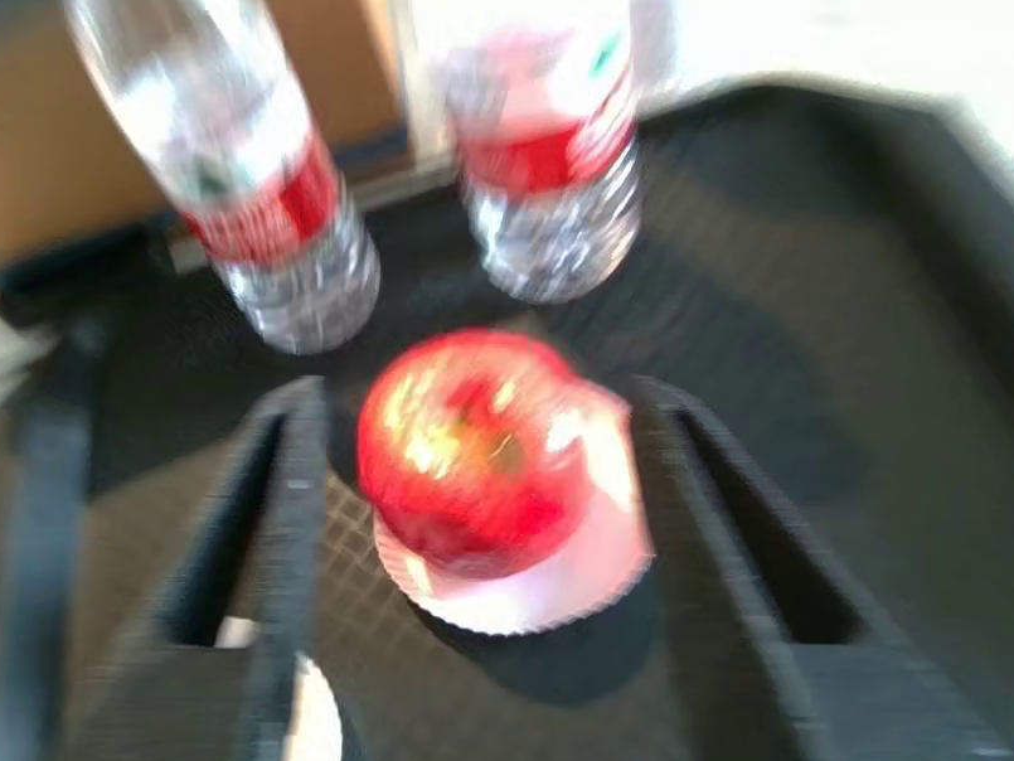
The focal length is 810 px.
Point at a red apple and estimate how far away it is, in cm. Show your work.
Position in the image: (471, 452)
Opposite edges: (360, 468), (581, 441)
Size in pixels = √((581 − 360)² + (468 − 441)²) = 223 px
Physical size ≈ 7.5 cm
Distance from the camera = focal length × physical size ÷ size in pixels = 810 × 7.5 ÷ 223 = 27.2 cm
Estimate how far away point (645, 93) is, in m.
0.434
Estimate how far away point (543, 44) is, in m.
0.278
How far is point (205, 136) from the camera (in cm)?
30.2
